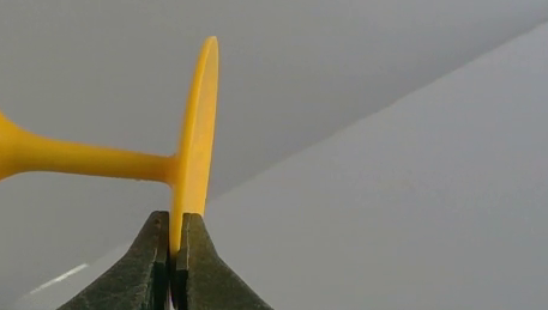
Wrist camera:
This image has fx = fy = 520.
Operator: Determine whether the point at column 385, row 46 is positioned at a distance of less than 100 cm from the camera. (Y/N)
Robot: Y
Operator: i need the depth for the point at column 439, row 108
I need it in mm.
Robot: roughly 632 mm
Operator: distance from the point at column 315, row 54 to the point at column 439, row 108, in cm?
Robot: roughly 16.3 cm
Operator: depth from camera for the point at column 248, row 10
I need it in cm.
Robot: roughly 52.0 cm
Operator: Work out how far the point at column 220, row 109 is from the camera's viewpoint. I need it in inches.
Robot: roughly 23.5 in
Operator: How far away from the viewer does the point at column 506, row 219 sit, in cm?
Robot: roughly 53.1 cm
